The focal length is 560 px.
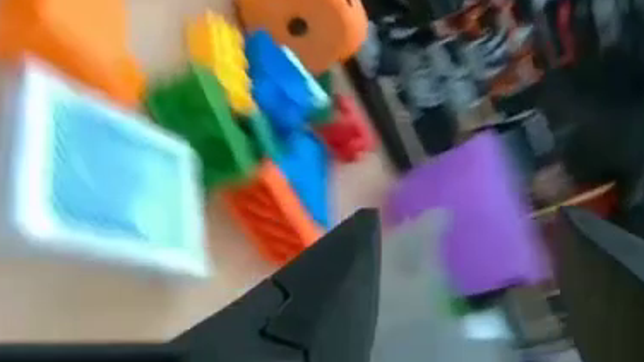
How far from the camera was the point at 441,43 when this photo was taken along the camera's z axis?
7.272 ft

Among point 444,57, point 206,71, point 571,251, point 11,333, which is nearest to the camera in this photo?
point 571,251

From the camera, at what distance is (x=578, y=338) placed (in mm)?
90

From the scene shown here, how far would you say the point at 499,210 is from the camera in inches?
20.88

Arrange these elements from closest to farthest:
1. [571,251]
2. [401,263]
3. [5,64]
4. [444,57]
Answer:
[571,251] < [5,64] < [401,263] < [444,57]

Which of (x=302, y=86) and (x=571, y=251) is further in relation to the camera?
(x=302, y=86)

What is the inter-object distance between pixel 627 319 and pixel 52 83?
0.22m

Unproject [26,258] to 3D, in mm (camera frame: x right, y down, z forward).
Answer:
(-101, 26, 214)

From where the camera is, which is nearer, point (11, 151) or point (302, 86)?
point (11, 151)

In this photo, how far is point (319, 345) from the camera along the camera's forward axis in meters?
0.07

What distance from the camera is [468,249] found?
556 mm

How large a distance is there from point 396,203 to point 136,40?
0.35 metres

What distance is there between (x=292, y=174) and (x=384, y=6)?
0.35m

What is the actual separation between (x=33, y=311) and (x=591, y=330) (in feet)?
0.62

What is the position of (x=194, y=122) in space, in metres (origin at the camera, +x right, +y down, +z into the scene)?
(-0.064, -0.031, 0.298)

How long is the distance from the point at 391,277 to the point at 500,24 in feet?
6.47

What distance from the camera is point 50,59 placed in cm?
22.4

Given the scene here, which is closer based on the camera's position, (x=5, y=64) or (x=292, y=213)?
(x=5, y=64)

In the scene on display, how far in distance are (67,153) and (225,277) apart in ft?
0.38

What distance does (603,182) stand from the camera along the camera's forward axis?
0.980 feet

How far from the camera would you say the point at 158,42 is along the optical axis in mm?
336

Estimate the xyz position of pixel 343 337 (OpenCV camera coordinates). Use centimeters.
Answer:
(0.3, 2.1, 7.7)

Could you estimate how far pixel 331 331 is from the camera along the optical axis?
0.232ft
